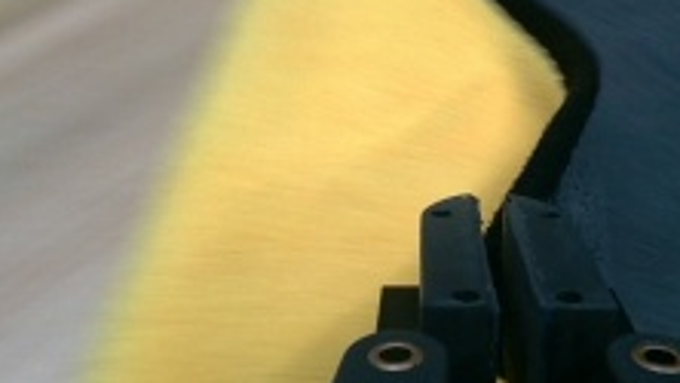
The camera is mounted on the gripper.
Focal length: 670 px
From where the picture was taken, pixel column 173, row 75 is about 20.1 cm away.
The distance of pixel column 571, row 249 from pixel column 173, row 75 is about 14.3 cm.
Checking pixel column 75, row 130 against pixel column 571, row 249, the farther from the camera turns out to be pixel column 75, row 130.
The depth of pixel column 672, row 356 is 6.8 cm.
